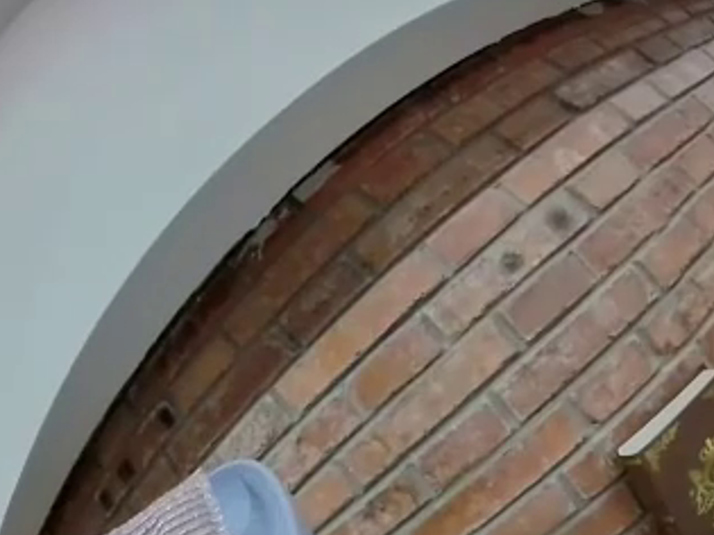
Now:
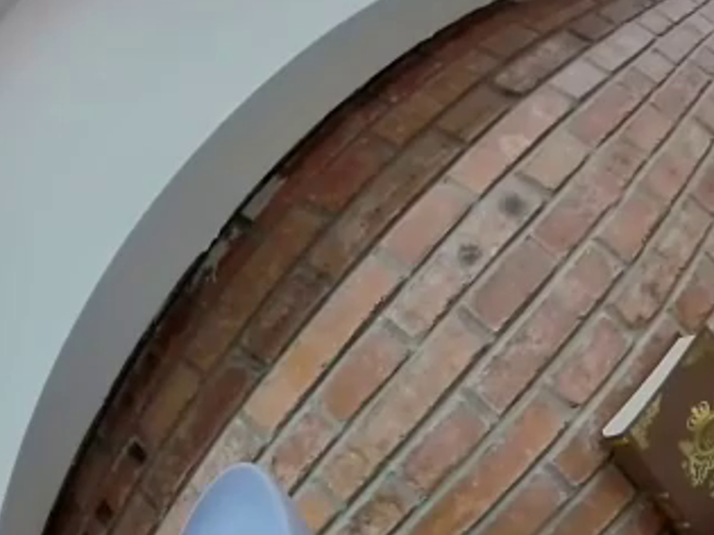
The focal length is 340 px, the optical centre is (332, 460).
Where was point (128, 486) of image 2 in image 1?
[152, 448]
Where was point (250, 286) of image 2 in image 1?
[294, 268]
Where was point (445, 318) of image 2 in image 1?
[481, 321]
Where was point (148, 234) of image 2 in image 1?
[202, 207]
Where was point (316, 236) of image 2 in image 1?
[364, 226]
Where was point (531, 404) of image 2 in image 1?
[553, 415]
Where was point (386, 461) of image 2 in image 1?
[407, 452]
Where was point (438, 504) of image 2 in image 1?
[452, 500]
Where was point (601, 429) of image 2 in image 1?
[617, 448]
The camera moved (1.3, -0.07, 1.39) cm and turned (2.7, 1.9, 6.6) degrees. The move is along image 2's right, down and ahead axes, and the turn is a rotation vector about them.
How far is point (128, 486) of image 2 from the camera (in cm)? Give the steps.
Same point in image 1: (152, 448)
Lens distortion: too large to triangulate
Depth ≈ 43.3 cm
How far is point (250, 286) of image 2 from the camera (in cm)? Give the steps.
Same point in image 1: (294, 268)
Lens distortion: too large to triangulate
Depth ≈ 36.8 cm
